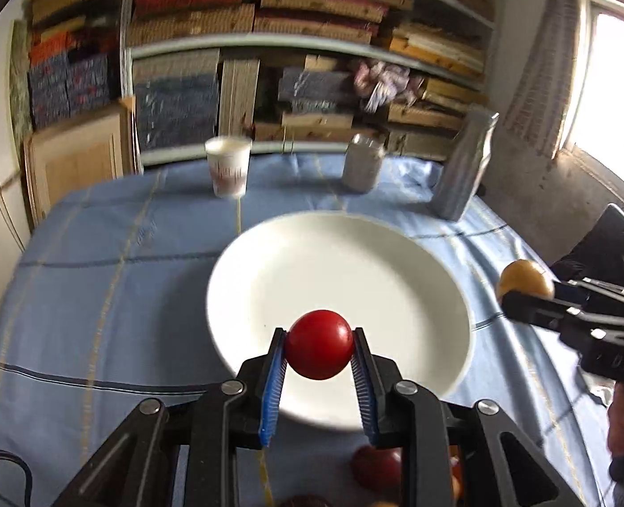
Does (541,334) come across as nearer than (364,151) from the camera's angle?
Yes

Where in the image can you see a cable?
(28, 486)

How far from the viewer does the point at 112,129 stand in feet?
2.757

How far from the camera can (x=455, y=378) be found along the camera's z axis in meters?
0.185

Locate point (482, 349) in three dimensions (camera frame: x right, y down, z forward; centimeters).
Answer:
(19.1, 10.5, 24.8)

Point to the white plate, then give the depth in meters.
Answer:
[335,265], 0.314 meters

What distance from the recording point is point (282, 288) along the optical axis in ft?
0.917

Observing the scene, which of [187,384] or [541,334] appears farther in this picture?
[541,334]

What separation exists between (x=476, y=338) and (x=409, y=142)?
1.284m

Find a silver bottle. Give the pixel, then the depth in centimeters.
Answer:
(466,165), 38.7 centimeters

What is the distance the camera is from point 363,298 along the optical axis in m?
0.283

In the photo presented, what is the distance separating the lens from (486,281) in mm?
332

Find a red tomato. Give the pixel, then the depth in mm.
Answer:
(320, 344), 101 mm

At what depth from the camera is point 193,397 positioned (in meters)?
0.186

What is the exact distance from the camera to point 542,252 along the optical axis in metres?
1.106

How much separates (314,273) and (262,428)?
24.2 centimetres

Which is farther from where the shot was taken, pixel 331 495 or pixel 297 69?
pixel 297 69

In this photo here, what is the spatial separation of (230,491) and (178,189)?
47.2 centimetres

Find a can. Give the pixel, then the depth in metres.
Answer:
(362, 163), 0.438 metres

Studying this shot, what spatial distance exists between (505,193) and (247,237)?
164.8 centimetres

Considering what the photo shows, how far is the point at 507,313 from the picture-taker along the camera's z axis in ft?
0.433

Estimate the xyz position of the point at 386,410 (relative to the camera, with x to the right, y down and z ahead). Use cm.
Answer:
(2.1, 4.4, 6.6)

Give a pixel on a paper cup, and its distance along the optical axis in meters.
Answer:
[227, 166], 0.376 meters
